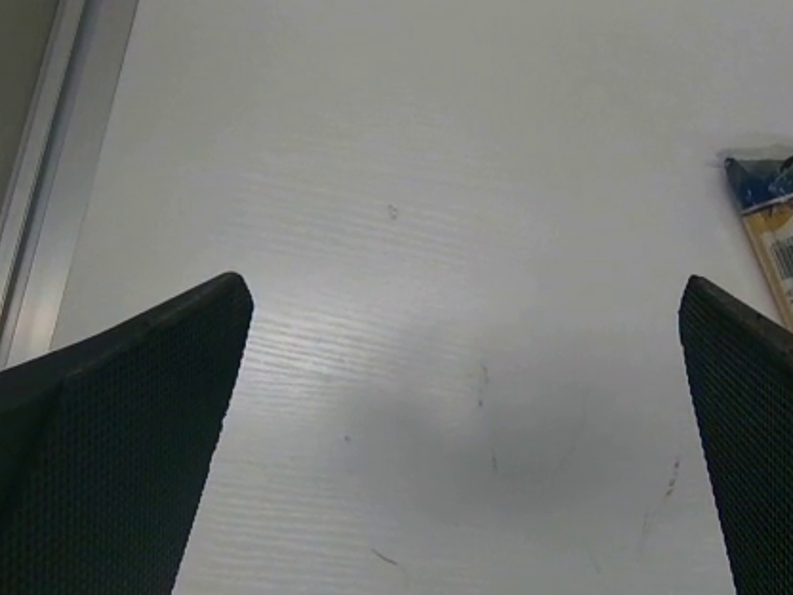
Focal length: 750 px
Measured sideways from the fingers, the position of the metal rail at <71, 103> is 22 centimeters left.
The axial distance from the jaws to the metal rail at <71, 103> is 21 centimeters.
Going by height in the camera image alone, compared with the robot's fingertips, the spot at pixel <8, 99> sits higher.
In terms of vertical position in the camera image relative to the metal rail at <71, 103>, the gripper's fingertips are further down.
